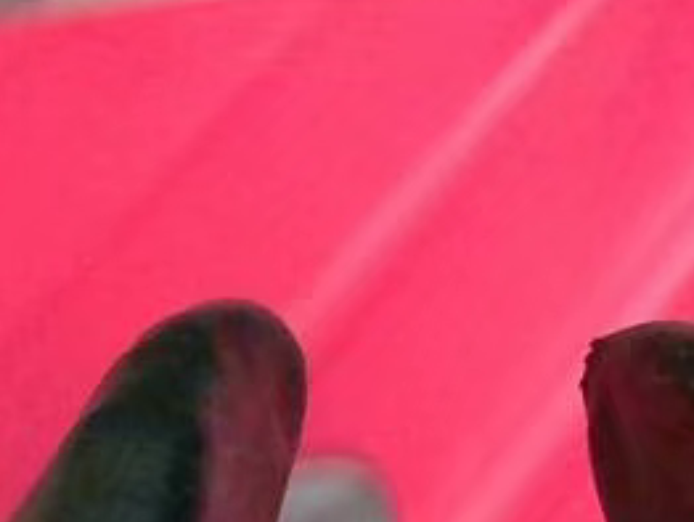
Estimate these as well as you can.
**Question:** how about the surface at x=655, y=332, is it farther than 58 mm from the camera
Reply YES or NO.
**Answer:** YES

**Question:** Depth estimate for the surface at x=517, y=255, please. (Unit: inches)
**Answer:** 7.8

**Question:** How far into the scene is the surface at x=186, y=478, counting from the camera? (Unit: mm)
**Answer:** 65

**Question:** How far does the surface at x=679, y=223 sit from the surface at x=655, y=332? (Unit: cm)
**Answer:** 11.4

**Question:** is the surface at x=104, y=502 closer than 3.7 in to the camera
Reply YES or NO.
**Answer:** YES

